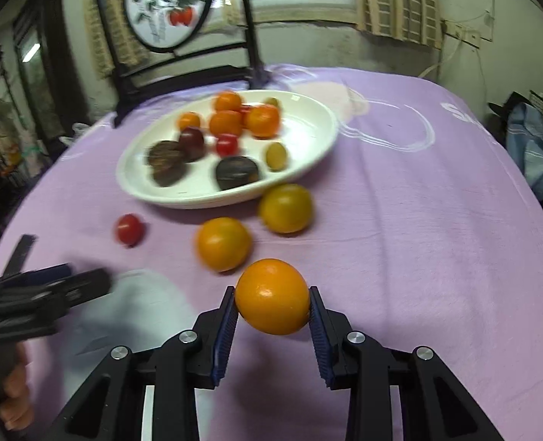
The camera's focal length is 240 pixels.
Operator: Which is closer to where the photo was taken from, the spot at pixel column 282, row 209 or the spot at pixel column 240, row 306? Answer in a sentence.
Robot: Checking the spot at pixel column 282, row 209 against the spot at pixel column 240, row 306, the one with less depth is the spot at pixel column 240, row 306.
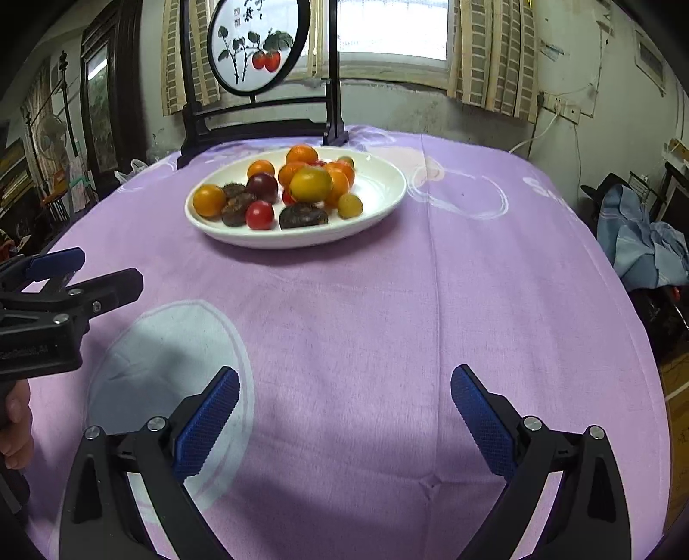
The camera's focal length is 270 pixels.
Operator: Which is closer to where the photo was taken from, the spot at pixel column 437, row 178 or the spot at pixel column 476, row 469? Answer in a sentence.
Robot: Checking the spot at pixel column 437, row 178 against the spot at pixel column 476, row 469, the one with less depth is the spot at pixel column 476, row 469.
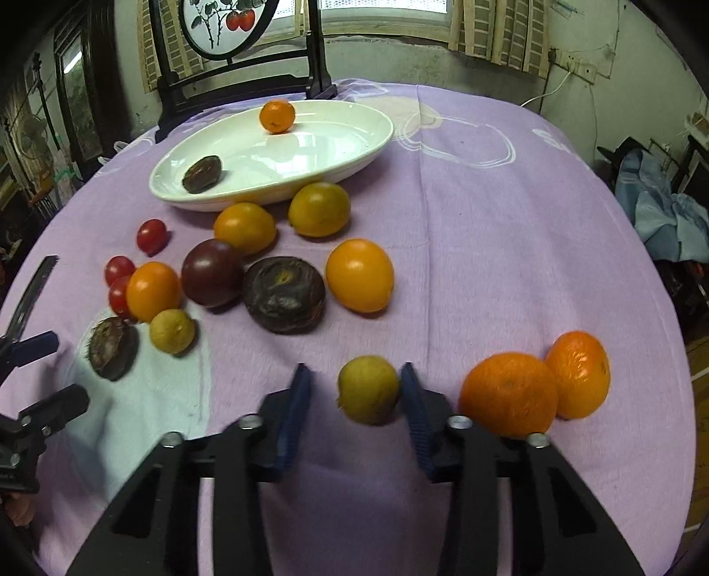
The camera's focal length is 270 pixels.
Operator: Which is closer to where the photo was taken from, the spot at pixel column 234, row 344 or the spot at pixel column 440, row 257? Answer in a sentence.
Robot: Checking the spot at pixel column 234, row 344 against the spot at pixel column 440, row 257, the one with less depth is the spot at pixel column 234, row 344.
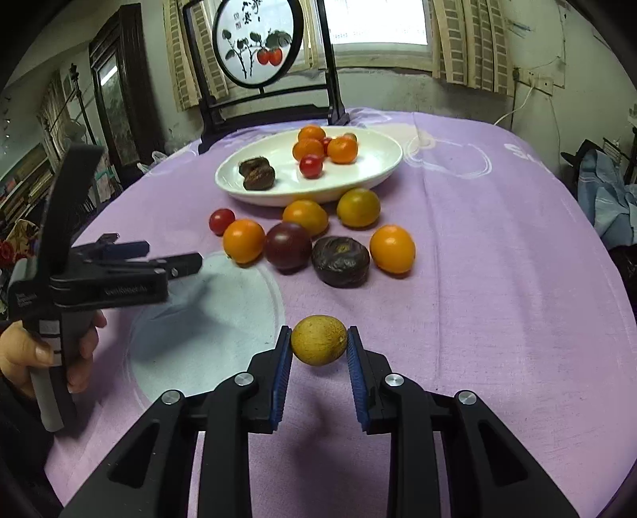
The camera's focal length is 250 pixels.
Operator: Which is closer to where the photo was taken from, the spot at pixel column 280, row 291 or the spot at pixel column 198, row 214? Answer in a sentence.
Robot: Checking the spot at pixel column 280, row 291 against the spot at pixel column 198, row 214, the one with less depth is the spot at pixel column 280, row 291.
